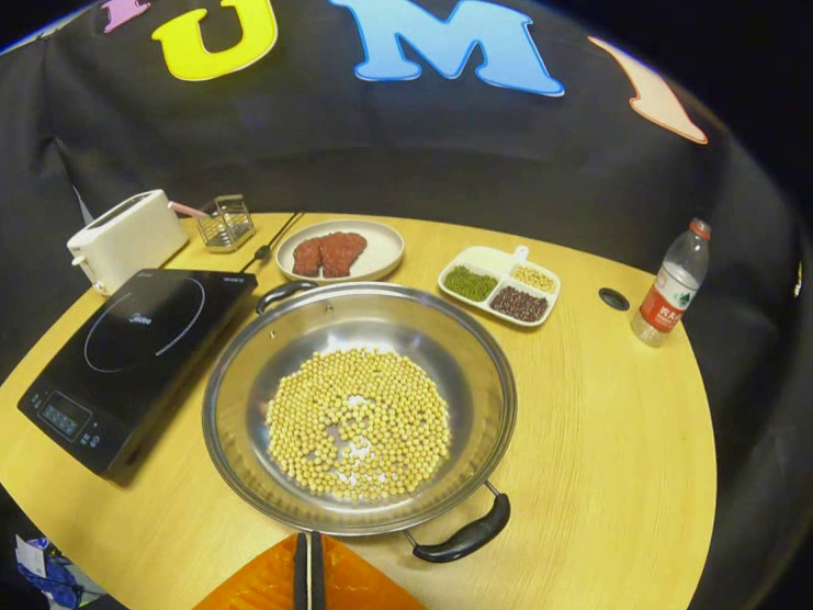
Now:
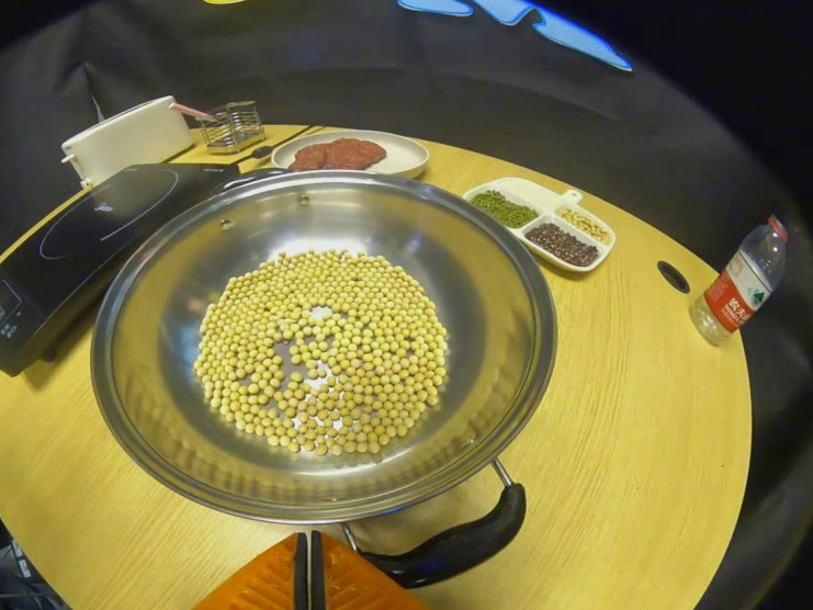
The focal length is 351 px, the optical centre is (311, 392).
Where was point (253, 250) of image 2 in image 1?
[294, 355]
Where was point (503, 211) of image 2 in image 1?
[470, 285]
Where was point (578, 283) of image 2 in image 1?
[536, 334]
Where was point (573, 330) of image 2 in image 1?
[537, 373]
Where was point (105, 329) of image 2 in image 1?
[212, 434]
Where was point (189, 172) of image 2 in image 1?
[210, 282]
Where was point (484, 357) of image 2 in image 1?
[473, 416]
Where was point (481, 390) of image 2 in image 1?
[474, 438]
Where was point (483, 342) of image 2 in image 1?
[471, 406]
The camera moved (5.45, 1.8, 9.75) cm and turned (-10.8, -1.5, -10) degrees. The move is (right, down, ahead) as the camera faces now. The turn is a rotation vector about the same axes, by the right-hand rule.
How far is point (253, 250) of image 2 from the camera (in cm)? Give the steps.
Match in image 1: (294, 355)
Lens distortion: too large to triangulate
Depth by eye ≈ 25.6 cm
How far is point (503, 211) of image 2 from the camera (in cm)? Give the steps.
Match in image 1: (470, 285)
Lens distortion: too large to triangulate
Depth by eye ≈ 28.5 cm
